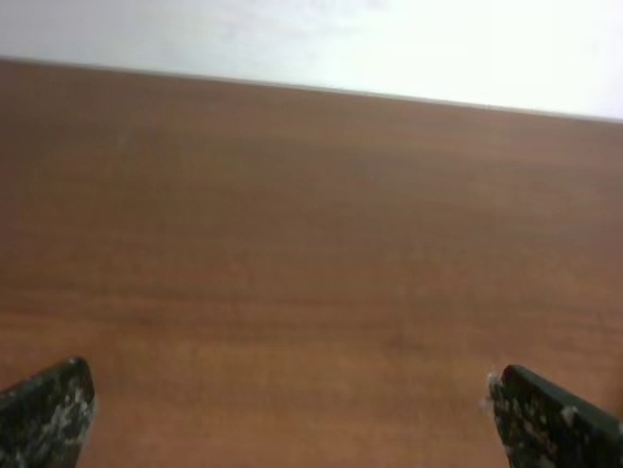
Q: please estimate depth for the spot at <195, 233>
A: Close to 36.6 centimeters.
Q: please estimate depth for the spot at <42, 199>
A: Close to 37.4 centimeters.
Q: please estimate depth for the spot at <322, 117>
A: Close to 55.3 centimeters.
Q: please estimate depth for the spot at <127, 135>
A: Close to 46.7 centimeters.
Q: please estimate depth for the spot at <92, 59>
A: Close to 57.6 centimeters.
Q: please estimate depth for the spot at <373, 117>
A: Close to 57.0 centimeters.
